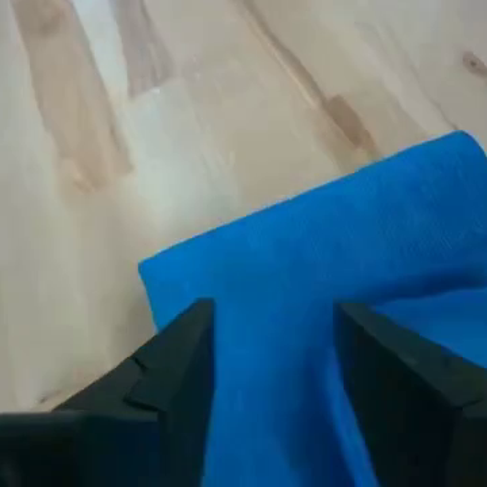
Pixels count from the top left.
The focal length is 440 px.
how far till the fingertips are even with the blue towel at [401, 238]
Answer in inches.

The approach-axis offset between the TCP and the blue towel at [401, 238] is 2.6 inches.

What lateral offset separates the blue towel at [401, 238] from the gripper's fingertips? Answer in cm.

With respect to the gripper tips, the lateral displacement of the blue towel at [401, 238] is 5.1 centimetres right.

